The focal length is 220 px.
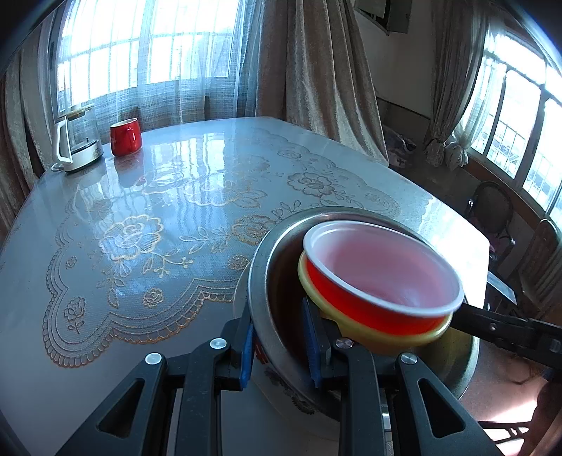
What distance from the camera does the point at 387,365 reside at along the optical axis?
0.217 ft

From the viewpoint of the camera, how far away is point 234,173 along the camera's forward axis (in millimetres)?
368

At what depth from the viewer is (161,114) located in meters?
0.76

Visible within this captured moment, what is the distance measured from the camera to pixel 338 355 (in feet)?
0.24

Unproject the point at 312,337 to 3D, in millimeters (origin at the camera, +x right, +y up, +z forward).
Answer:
(14, -39, 84)

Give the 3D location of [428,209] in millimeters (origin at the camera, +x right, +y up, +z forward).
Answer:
(326, 78, 386)

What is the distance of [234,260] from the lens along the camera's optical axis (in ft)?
0.71

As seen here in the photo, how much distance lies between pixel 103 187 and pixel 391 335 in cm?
47.0

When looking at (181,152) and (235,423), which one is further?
(181,152)

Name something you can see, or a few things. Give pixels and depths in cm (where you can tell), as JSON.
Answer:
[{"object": "steel bowl", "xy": [258, 281], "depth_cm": 11.2}, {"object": "red mug", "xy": [125, 136], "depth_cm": 37.6}, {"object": "tabletop", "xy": [197, 168], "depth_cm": 37.1}, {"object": "glass kettle", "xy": [76, 140]}, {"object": "red bowl", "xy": [383, 267], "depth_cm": 16.0}]

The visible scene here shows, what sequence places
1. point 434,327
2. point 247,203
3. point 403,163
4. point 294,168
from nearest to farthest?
point 434,327, point 247,203, point 294,168, point 403,163

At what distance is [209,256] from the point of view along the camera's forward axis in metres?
0.22

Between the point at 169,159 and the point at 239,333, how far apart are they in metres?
0.45

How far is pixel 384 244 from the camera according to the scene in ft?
0.53

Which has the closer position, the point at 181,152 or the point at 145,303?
the point at 145,303

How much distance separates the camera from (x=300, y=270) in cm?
11.9

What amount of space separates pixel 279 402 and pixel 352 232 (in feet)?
0.46

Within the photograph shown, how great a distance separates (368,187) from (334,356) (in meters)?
0.40
